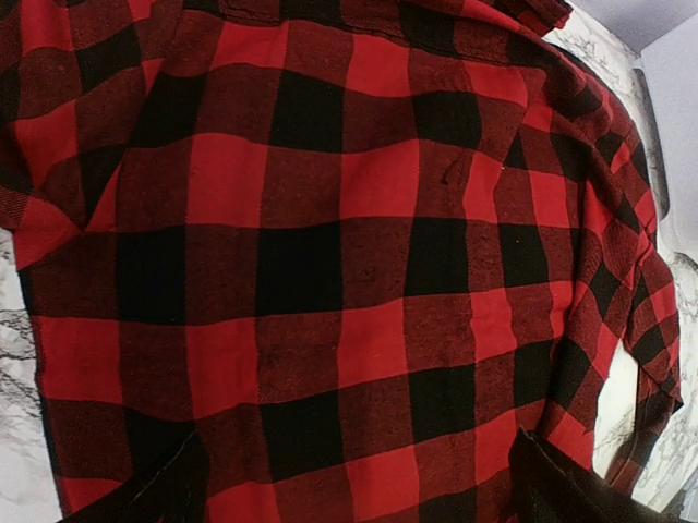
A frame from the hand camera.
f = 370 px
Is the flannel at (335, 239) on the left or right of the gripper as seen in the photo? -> left
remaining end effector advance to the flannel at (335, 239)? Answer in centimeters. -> about 9.4 cm
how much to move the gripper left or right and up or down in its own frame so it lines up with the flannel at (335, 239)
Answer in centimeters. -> left 1.1 cm and up 3.0 cm
